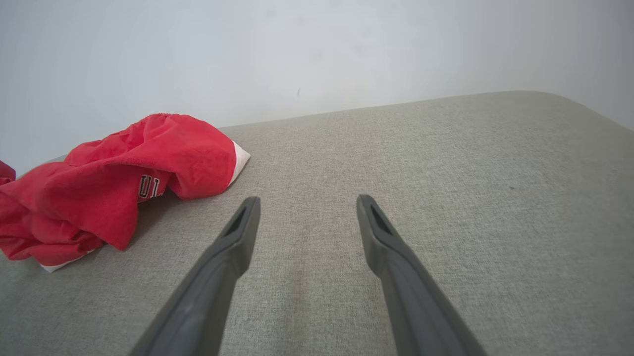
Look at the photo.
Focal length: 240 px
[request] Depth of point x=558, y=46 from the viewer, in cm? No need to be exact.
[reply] 43 cm
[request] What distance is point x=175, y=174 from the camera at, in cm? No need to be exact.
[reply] 22 cm
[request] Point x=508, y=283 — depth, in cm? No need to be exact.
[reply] 14 cm
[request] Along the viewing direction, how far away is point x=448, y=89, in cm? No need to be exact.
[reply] 50 cm
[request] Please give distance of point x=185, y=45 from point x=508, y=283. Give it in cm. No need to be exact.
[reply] 64 cm
